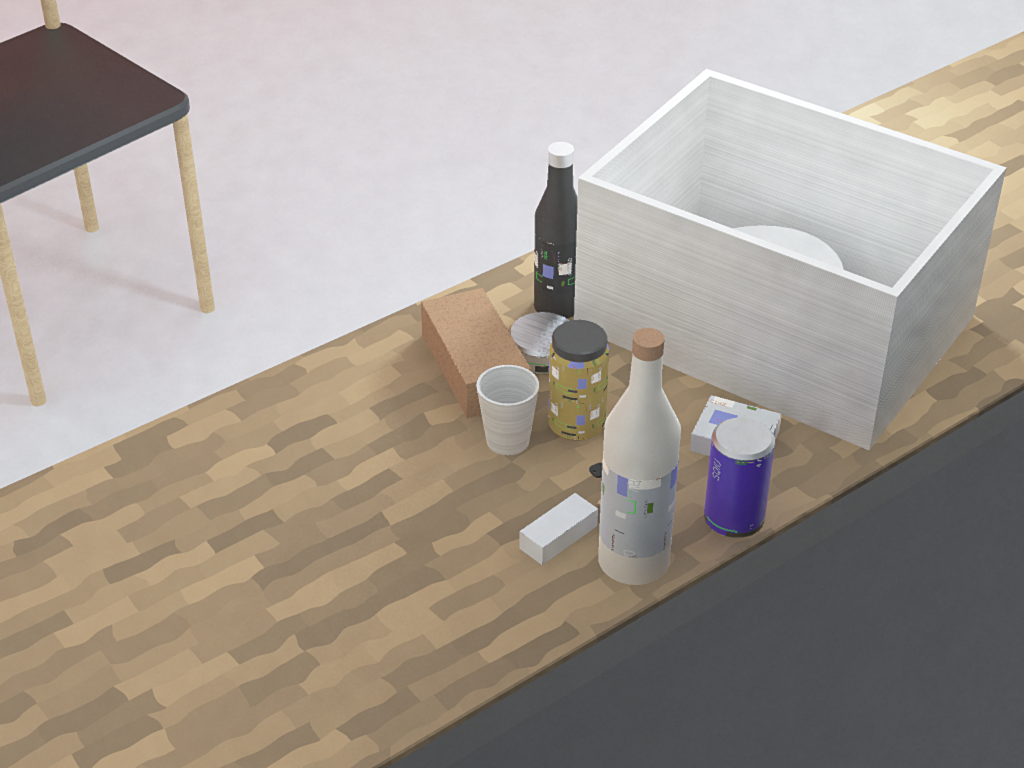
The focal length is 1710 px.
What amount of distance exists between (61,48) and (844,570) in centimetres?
234.8

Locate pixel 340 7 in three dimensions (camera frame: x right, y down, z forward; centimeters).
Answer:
(-42.1, -92.3, 420.2)

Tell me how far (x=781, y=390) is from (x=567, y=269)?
0.998ft

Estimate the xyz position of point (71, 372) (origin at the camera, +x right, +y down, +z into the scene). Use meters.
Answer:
(-0.807, -0.021, 3.137)

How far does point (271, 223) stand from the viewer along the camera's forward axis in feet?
11.479

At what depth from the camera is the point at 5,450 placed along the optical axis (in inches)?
117.15

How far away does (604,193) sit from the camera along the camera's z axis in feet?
6.463

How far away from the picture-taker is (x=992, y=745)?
151.8 centimetres

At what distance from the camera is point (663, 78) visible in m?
3.942

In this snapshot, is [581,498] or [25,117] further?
[25,117]

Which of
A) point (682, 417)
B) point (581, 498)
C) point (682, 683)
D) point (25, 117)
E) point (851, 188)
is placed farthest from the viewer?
point (25, 117)

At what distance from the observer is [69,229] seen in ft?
11.426

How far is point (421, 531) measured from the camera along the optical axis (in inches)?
72.88

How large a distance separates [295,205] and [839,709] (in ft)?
8.067

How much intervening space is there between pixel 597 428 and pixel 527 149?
1845 mm

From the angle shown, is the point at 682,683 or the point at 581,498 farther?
the point at 581,498

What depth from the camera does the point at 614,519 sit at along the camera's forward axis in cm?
174.3
